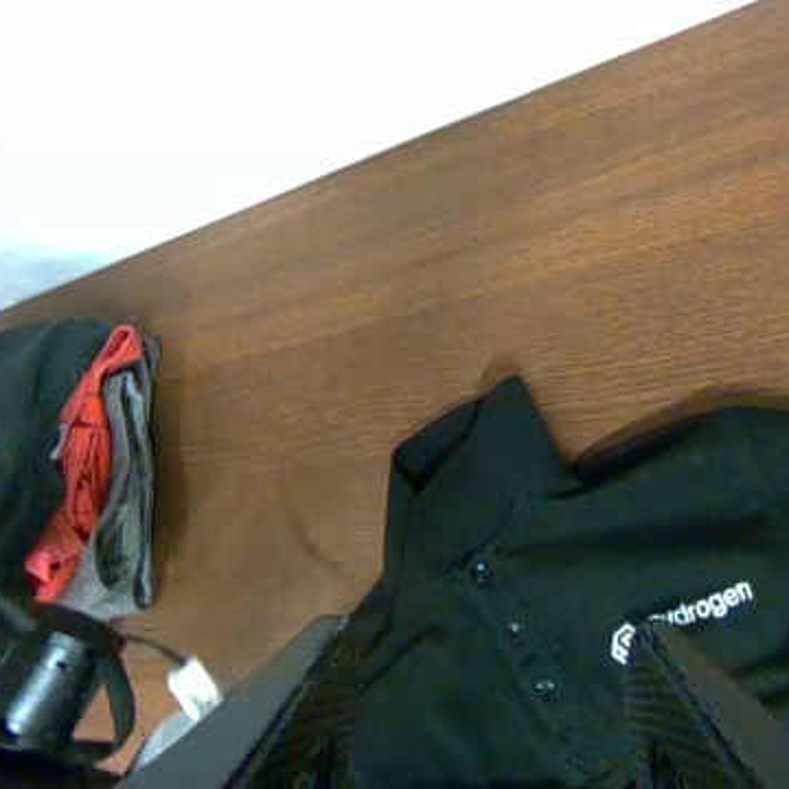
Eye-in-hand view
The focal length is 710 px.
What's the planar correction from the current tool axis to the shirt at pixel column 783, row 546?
15.3 cm right and 15.7 cm down.
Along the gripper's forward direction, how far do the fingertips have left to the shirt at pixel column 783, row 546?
23.4 cm.
